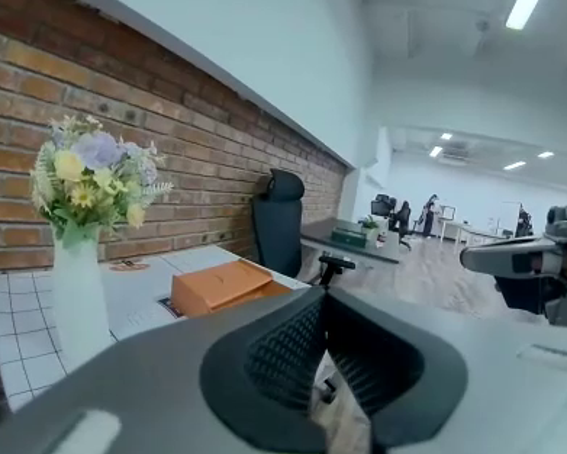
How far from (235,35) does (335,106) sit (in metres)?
1.124

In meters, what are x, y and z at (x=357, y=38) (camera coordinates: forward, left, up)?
(1.519, -0.660, 1.791)

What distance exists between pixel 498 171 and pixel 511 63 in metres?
3.998

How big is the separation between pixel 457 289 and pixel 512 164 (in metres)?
4.427

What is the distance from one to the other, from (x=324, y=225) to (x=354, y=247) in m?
0.576

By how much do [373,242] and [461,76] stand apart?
2.508 m

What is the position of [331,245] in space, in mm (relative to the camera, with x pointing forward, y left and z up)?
(1450, -313, -131)

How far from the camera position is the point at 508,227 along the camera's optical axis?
4187 millimetres

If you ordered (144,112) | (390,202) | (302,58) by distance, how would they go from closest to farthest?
(144,112) → (302,58) → (390,202)

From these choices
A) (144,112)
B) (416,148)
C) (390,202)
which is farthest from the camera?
(416,148)

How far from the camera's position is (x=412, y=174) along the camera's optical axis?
5139mm

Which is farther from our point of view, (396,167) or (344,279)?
(396,167)

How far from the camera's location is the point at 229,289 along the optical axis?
1.856ft

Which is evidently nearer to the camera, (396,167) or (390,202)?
(390,202)

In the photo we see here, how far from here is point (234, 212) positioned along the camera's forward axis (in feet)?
3.588

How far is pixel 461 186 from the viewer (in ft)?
15.055

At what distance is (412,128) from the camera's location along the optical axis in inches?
87.37

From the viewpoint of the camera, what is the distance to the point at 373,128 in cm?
235.4

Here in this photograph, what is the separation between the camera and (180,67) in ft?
1.991

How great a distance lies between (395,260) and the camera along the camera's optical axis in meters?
1.279

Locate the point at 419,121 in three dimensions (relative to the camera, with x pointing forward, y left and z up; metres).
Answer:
(2.087, -1.626, 1.228)

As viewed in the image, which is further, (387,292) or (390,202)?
(390,202)

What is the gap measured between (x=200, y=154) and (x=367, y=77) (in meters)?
2.332
